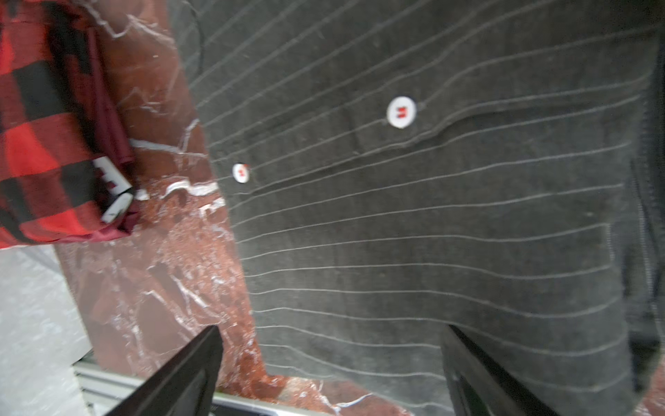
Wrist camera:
Bucketing x into two bins where bin 0 is the left half, which does the part of the cloth at (56, 130) fall in, column 1 or column 0?
(A) column 1
(B) column 0
(B) column 0
Which half of the photo could you skip when looking for the part of the cloth at (56, 130), right or left?
(A) left
(B) right
(B) right
